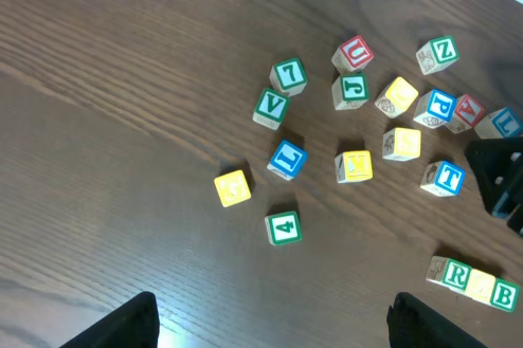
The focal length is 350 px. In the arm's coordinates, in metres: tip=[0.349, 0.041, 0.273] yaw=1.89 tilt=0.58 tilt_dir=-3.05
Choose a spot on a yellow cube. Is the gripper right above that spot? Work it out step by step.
Yellow cube: at (230, 183)
Where the gripper would land: (232, 250)
Offset right in the picture ≈ -0.005 m
Offset up in the picture ≈ 0.069 m
Picture right, in the arm's axes = (cos(yaw), sin(yaw)) = (cos(1.89), sin(1.89)) = (-0.314, 0.949)
Picture up, in the arm's axes = (-sin(yaw), cos(yaw)) = (-0.949, -0.314)
Move = offset right × picture right + offset up × picture up = -0.005 × (-0.314, 0.949) + 0.069 × (-0.949, -0.314) = (-0.064, -0.026) m
New position = tip + move = (0.349, 0.041) + (-0.064, -0.026) = (0.285, 0.015) m
Distance to move = √((-0.064)² + (-0.026)²) = 0.069 m
Lined up (within 0.02 m)? 0.069 ≥ 0.02, so no
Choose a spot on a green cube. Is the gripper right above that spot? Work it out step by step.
Green cube: at (284, 232)
Where the gripper would land: (232, 250)
Offset right in the picture ≈ 0.051 m
Offset up in the picture ≈ 0.020 m
Picture right, in the arm's axes = (cos(yaw), sin(yaw)) = (cos(1.89), sin(1.89)) = (-0.314, 0.949)
Picture up, in the arm's axes = (-sin(yaw), cos(yaw)) = (-0.949, -0.314)
Move = offset right × picture right + offset up × picture up = 0.051 × (-0.314, 0.949) + 0.020 × (-0.949, -0.314) = (-0.035, 0.042) m
New position = tip + move = (0.349, 0.041) + (-0.035, 0.042) = (0.314, 0.083) m
Distance to move = √((-0.035)² + 0.042²) = 0.055 m
Lined up (within 0.02 m)? 0.055 ≥ 0.02, so no
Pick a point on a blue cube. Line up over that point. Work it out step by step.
Blue cube: at (288, 159)
Where the gripper would land: (232, 250)
Offset right in the picture ≈ 0.055 m
Offset up in the picture ≈ 0.096 m
Picture right, in the arm's axes = (cos(yaw), sin(yaw)) = (cos(1.89), sin(1.89)) = (-0.314, 0.949)
Picture up, in the arm's axes = (-sin(yaw), cos(yaw)) = (-0.949, -0.314)
Move = offset right × picture right + offset up × picture up = 0.055 × (-0.314, 0.949) + 0.096 × (-0.949, -0.314) = (-0.108, 0.022) m
New position = tip + move = (0.349, 0.041) + (-0.108, 0.022) = (0.241, 0.063) m
Distance to move = √((-0.108)² + 0.022²) = 0.110 m
Lined up before the move (within 0.02 m)? 0.110 ≥ 0.02, so no
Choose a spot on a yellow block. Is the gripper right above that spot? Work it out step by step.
Yellow block: at (401, 93)
Where the gripper would land: (232, 250)
Offset right in the picture ≈ 0.181 m
Offset up in the picture ≈ 0.174 m
Picture right, in the arm's axes = (cos(yaw), sin(yaw)) = (cos(1.89), sin(1.89)) = (-0.314, 0.949)
Picture up, in the arm's axes = (-sin(yaw), cos(yaw)) = (-0.949, -0.314)
Move = offset right × picture right + offset up × picture up = 0.181 × (-0.314, 0.949) + 0.174 × (-0.949, -0.314) = (-0.222, 0.117) m
New position = tip + move = (0.349, 0.041) + (-0.222, 0.117) = (0.127, 0.158) m
Distance to move = √((-0.222)² + 0.117²) = 0.251 m
Lined up (within 0.02 m)? 0.251 ≥ 0.02, so no
